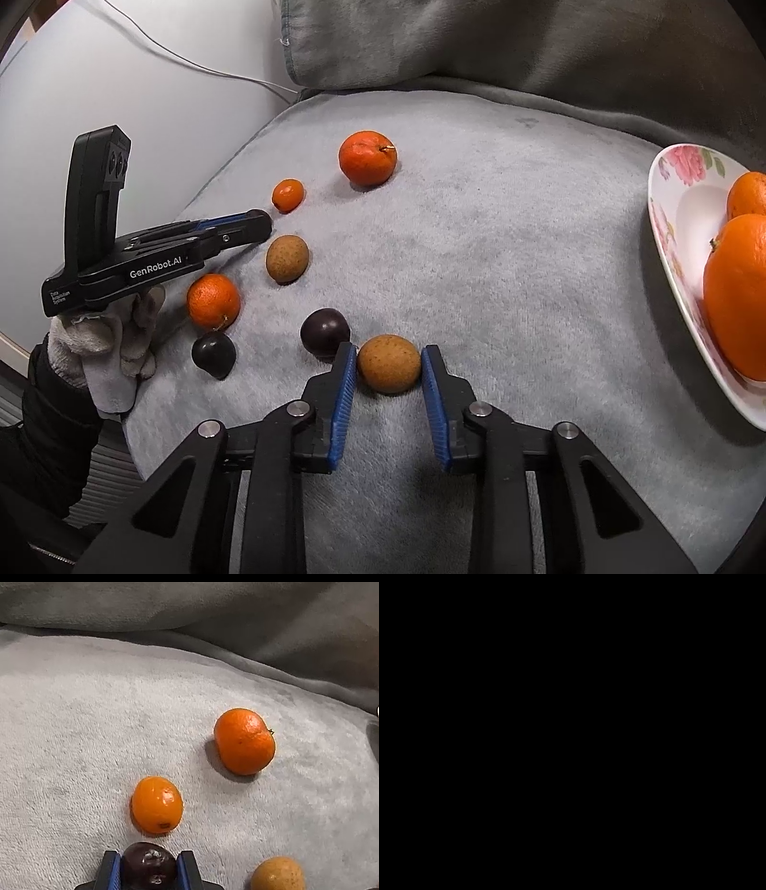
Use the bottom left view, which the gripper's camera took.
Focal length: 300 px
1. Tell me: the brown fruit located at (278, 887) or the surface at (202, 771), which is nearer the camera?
The brown fruit located at (278, 887)
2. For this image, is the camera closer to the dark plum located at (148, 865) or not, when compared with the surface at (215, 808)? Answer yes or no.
Yes
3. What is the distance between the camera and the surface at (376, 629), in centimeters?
28.4 centimeters
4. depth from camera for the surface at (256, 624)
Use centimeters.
29.3 centimeters
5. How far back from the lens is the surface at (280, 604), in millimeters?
275 millimeters
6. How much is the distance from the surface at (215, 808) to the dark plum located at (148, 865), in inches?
2.4 inches
